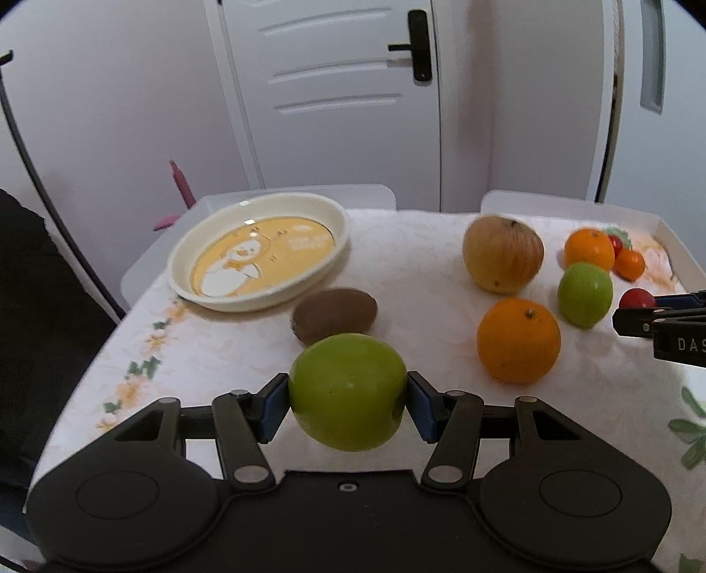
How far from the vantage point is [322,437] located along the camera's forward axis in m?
0.131

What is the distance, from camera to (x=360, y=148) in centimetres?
119.1

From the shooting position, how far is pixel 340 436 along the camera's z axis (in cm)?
12.7

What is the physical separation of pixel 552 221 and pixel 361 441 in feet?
1.202

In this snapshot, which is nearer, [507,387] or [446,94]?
[507,387]

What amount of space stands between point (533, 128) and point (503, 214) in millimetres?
425

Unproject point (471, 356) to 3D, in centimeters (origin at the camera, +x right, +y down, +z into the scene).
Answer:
(9.2, 3.9, 23.6)

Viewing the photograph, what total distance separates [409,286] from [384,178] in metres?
1.086

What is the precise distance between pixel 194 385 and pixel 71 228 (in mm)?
692

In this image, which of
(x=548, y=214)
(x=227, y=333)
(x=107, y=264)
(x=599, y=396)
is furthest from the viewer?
(x=107, y=264)

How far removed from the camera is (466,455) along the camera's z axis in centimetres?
6.7

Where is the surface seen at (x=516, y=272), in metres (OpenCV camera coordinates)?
(0.136, -0.027, 0.244)

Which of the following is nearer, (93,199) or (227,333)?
(227,333)

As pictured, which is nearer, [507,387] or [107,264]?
[507,387]

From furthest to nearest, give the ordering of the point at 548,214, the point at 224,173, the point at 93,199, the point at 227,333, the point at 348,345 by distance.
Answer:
the point at 224,173
the point at 93,199
the point at 548,214
the point at 227,333
the point at 348,345

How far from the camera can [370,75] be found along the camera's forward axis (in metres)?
0.973

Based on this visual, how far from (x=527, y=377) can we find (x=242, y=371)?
0.214 meters

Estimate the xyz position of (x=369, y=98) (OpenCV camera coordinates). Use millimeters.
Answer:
(73, -758, 1037)

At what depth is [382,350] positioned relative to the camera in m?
0.137

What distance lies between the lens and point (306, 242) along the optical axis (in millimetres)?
365

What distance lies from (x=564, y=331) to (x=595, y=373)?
4.8 centimetres

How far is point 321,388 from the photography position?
126 millimetres

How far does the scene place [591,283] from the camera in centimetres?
21.7
